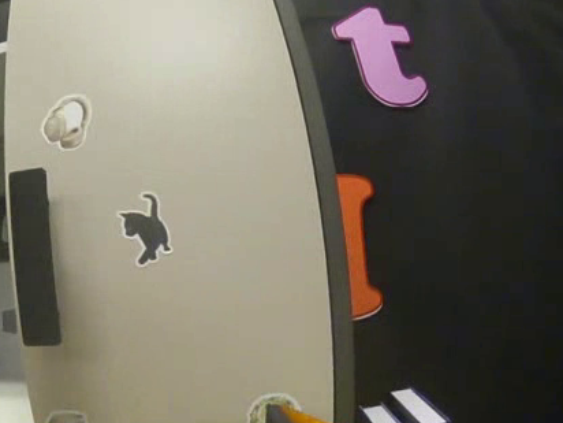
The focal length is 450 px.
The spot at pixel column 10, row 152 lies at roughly 315 millimeters from the camera.
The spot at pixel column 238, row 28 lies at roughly 352 millimeters from the camera.
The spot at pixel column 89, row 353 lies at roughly 299 millimeters from the camera.
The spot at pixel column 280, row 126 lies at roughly 340 millimeters from the camera.
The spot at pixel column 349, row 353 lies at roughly 319 millimeters from the camera.
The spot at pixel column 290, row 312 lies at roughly 320 millimeters from the camera.
